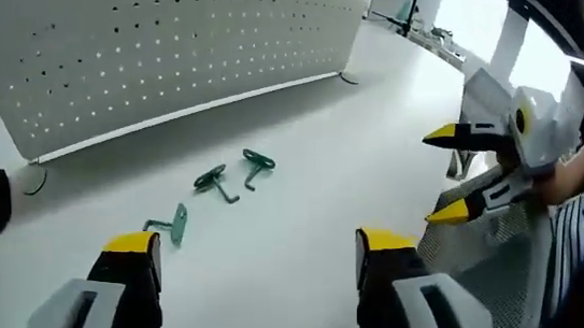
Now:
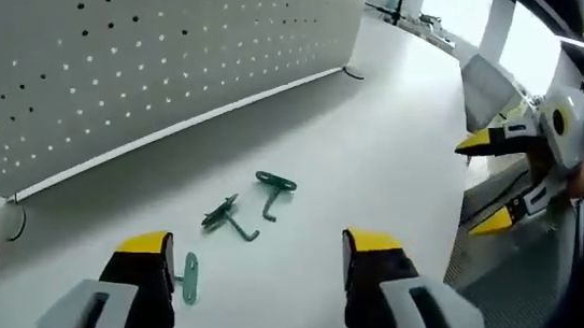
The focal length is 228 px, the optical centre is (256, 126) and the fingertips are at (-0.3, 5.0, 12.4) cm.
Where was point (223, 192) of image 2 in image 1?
[215, 162]
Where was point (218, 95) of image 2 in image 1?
[220, 88]
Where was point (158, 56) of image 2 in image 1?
[172, 52]
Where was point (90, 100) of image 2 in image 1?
[115, 83]
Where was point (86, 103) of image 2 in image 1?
[111, 85]
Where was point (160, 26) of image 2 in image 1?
[176, 29]
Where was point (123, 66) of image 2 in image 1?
[144, 58]
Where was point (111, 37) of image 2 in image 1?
[136, 34]
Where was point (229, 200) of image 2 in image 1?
[218, 169]
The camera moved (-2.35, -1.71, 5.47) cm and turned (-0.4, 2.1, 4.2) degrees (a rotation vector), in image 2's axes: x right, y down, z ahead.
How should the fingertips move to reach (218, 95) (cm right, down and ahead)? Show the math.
Same point in image 1: (220, 88)
Lens distortion: small
With the camera's turn undone = (220, 88) rotated by (0.4, -2.1, -4.2) degrees = (209, 89)
Parallax in x = 209 - 218 = -9 px, too small to triangulate
Depth by eye ~ 30.7 cm
Right of the camera = (x - centre x) * depth / focal length = (218 - 256) * 30.7 / 228 = -5.1 cm
Down from the camera = (y - centre y) * depth / focal length = (95 - 126) * 30.7 / 228 = -4.2 cm
Offset = (right, down, depth) - fingertips = (-5.1, -4.2, 30.7) - (-0.3, 5.0, 12.4) = (-4.8, -9.2, 18.3) cm
Between the fingers? no
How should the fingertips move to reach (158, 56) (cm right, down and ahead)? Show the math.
Same point in image 1: (172, 52)
Lens distortion: too large to triangulate
Depth by eye ~ 21.6 cm
Right of the camera ~ -10.2 cm
Down from the camera ~ -7.4 cm
Offset = (right, down, depth) - fingertips = (-10.2, -7.4, 21.6) - (-0.3, 5.0, 12.4) = (-9.9, -12.4, 9.2) cm
Between the fingers? no
